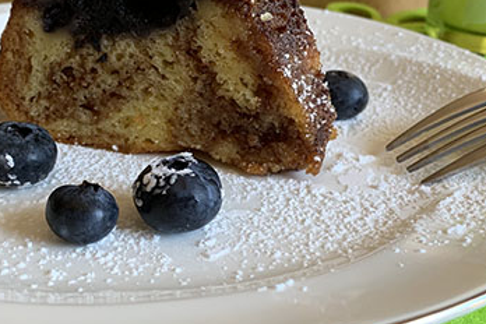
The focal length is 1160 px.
Ignore everything else; how wide is the blueberry at 178,193, in cm?
Answer:
1.8 cm
